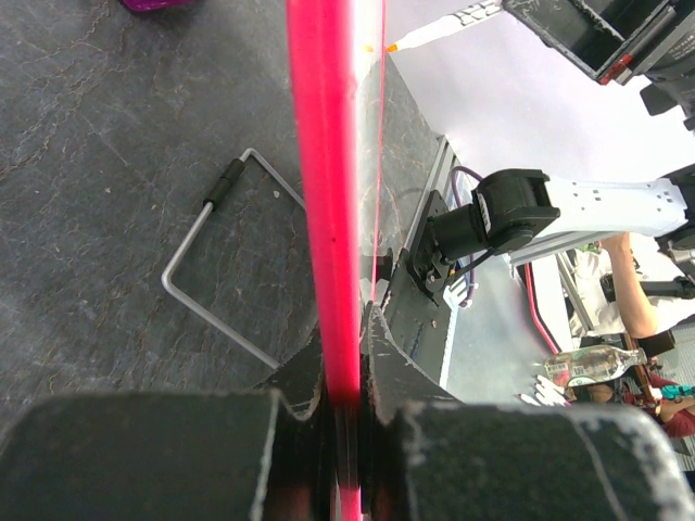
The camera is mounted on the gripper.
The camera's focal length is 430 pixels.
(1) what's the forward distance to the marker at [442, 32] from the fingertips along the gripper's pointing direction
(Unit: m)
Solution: Something like 0.18 metres.
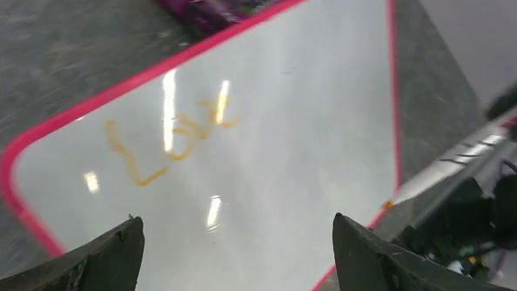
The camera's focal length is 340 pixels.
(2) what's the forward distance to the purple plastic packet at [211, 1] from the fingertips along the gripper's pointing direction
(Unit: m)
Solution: Something like 0.31 metres.
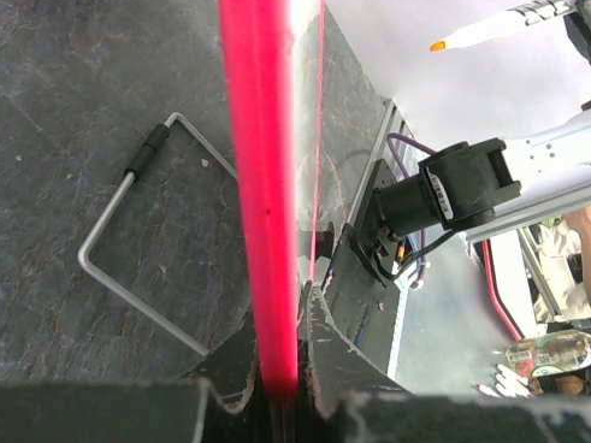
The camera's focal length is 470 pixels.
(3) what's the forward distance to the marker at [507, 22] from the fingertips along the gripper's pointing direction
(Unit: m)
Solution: Something like 0.12 metres.
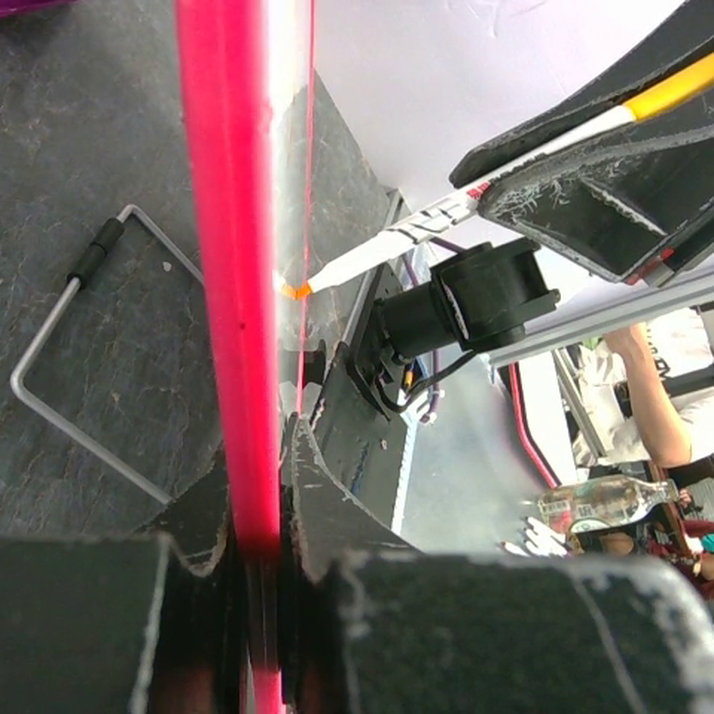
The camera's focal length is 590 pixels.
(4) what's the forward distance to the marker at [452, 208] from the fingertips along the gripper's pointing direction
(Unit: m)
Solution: Something like 0.08 metres.
